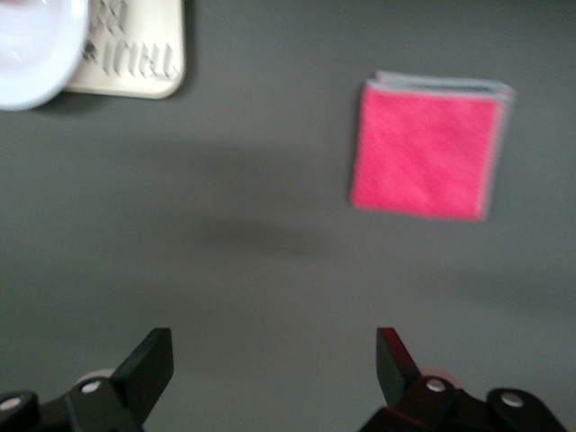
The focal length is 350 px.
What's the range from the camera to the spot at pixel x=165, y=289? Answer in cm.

43.4 cm

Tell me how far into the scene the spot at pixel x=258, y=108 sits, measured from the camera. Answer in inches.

13.4 in

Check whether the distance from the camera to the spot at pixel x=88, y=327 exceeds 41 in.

no

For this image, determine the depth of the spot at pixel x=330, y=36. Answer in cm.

31.0 cm

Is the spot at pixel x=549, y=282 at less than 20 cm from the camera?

no

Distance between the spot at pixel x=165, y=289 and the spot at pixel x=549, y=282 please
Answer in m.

0.427 m

